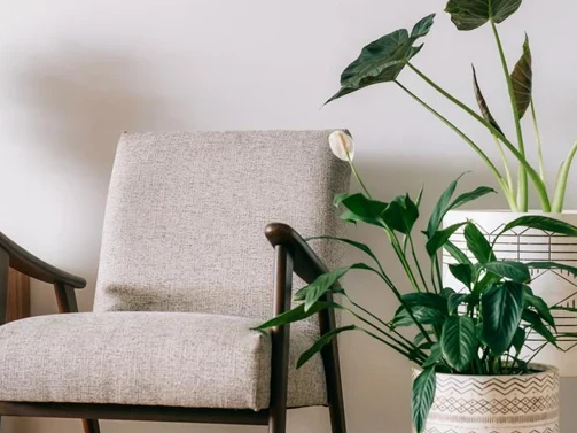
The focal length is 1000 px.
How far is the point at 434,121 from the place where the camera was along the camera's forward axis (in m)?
2.55

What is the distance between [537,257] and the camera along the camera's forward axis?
1.99 meters

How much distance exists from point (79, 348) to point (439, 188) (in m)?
1.12

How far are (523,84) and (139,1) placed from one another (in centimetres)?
103

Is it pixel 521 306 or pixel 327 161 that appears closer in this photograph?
pixel 521 306

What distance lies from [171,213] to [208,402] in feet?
2.21

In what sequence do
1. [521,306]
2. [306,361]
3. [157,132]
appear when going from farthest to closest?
[157,132]
[306,361]
[521,306]

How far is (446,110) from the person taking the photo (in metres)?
2.55

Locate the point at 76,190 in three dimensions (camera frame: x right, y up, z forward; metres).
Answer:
(-0.57, 0.07, 2.66)

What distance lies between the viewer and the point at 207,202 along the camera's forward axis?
7.68ft

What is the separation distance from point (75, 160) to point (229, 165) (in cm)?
52

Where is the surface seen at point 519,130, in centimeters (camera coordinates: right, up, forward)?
(49, 18, 217)

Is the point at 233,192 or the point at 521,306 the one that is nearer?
the point at 521,306

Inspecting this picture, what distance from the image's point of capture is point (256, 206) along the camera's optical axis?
231cm

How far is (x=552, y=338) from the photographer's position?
1.71m

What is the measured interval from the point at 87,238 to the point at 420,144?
906mm

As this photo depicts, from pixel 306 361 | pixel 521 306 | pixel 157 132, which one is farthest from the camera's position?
pixel 157 132

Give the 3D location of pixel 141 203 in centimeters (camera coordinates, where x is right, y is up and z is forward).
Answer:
(-35, 3, 236)

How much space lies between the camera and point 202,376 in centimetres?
177

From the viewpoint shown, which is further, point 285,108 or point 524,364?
point 285,108

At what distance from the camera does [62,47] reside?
2.65 m

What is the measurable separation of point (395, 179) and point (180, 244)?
602mm

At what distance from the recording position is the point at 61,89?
8.74 ft
